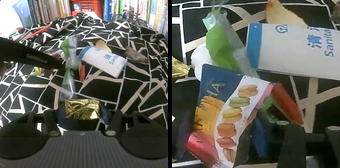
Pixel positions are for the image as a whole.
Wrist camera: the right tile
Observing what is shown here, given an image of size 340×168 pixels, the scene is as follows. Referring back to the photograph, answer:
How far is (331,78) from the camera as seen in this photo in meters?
0.24

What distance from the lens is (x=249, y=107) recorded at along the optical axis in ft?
0.48

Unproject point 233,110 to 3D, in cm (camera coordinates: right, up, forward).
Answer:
(-1.3, -1.7, 14.5)

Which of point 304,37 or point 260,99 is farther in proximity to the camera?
point 304,37

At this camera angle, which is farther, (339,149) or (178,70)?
(178,70)

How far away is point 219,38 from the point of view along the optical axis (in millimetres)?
180

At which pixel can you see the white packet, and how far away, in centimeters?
(299,53), 23.7 centimeters

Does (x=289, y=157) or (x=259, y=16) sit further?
(x=259, y=16)

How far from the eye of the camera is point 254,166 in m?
0.19

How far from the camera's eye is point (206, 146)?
0.444ft

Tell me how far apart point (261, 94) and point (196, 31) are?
13.9 cm

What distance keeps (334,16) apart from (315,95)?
0.349 ft

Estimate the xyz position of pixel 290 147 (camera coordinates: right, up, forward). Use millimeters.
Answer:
(13, -23, 84)

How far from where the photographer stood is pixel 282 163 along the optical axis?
0.243 feet

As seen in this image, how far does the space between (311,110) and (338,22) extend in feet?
0.40

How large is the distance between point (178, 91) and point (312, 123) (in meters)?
0.13

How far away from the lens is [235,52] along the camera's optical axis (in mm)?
185

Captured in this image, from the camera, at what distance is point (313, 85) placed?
237 mm
